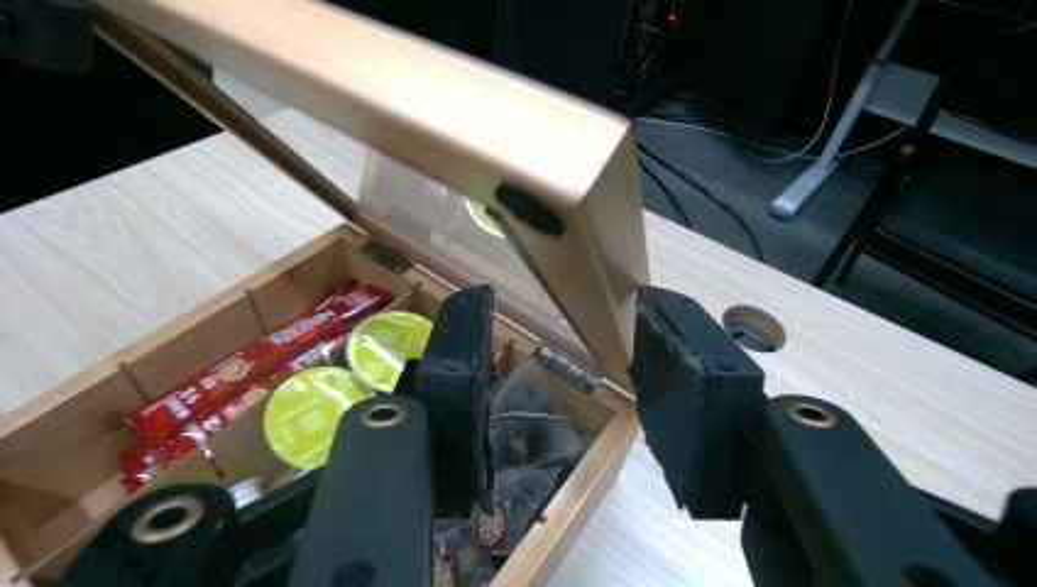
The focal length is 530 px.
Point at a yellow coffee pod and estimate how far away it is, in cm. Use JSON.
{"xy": [306, 404], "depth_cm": 25.6}
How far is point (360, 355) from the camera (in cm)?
27.6
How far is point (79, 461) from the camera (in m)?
0.268
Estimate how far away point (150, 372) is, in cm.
27.7
